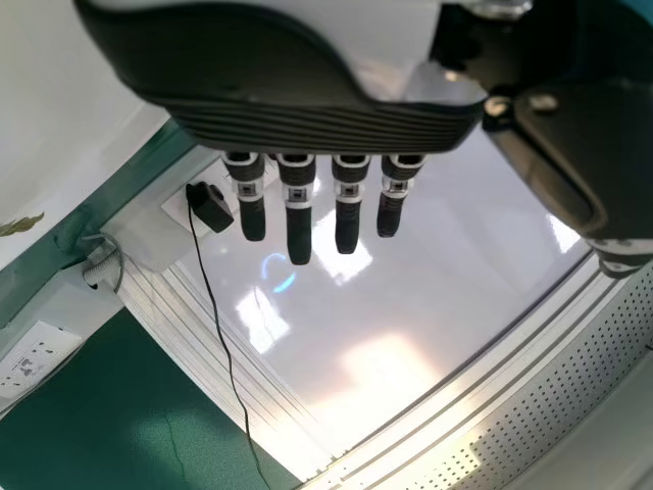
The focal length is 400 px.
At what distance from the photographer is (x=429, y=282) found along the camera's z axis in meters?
0.590

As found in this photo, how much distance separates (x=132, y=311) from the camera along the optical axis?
528 millimetres

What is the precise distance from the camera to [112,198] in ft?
1.544

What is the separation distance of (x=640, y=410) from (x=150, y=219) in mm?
961

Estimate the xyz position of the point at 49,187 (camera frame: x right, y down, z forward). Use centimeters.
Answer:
(-20.6, -3.4, 24.1)

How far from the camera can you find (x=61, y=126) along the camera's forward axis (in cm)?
22.2

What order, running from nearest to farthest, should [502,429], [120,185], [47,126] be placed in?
[47,126] < [120,185] < [502,429]

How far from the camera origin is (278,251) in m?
0.543

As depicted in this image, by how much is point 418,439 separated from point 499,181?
443 millimetres

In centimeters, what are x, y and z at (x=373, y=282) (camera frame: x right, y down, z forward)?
(5.5, 6.9, 57.4)

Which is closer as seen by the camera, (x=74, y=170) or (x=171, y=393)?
(x=74, y=170)

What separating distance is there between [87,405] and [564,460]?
888 mm

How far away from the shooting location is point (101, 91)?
0.230 metres

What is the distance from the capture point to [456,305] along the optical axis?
605mm

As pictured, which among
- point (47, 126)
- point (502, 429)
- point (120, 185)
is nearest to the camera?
point (47, 126)

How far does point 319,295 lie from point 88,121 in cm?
39.3

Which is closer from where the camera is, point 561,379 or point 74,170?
point 74,170

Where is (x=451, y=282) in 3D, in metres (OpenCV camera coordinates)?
(0.178, 0.073, 0.598)

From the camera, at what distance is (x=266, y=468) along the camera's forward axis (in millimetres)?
592

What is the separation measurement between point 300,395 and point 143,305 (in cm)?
27.0

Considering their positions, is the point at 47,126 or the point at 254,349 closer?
the point at 47,126

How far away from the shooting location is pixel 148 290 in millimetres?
530

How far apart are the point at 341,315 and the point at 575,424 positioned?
0.566m
